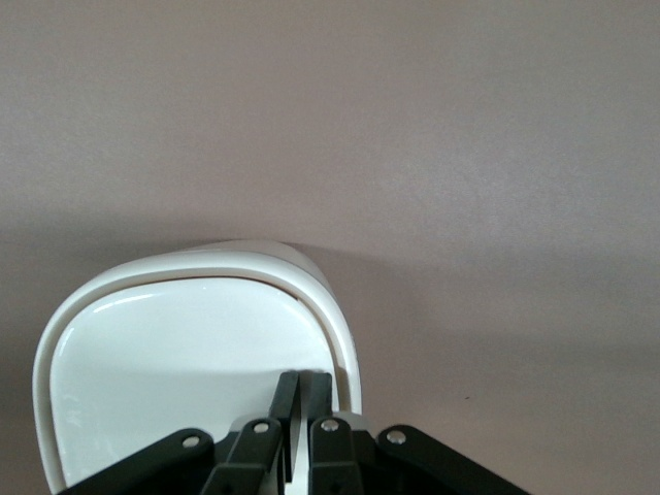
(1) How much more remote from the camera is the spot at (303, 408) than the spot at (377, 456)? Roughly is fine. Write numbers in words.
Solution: Five centimetres
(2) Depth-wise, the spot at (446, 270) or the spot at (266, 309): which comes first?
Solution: The spot at (266, 309)
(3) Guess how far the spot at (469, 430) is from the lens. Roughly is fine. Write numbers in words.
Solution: Thirty centimetres
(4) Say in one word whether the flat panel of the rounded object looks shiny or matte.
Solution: Shiny
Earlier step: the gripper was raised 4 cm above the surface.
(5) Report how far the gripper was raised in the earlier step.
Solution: The gripper was raised 4 cm.
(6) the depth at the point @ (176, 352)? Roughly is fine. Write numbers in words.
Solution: Fifteen centimetres
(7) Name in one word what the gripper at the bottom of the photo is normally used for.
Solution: Grasping
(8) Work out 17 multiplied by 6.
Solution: 17 multiplied by 6 is 102.
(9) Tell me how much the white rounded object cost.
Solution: Can't tell from the photo.
